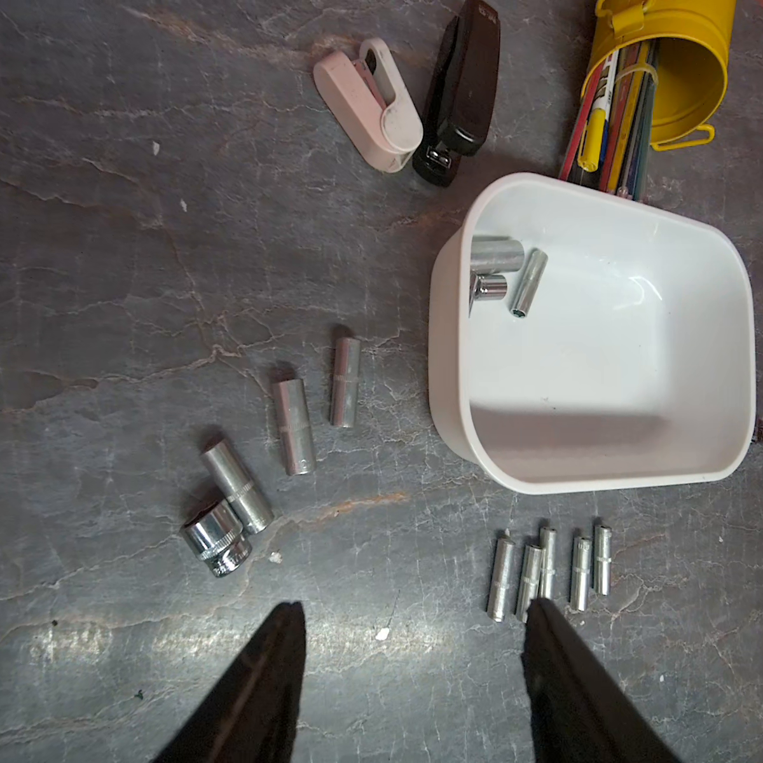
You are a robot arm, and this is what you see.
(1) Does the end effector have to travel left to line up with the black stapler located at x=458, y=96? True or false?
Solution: False.
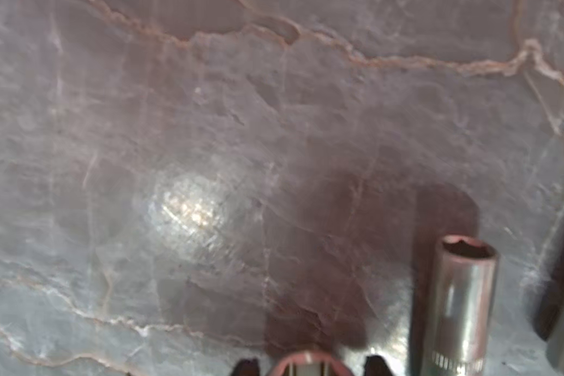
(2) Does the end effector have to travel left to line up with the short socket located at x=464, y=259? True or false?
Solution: False.
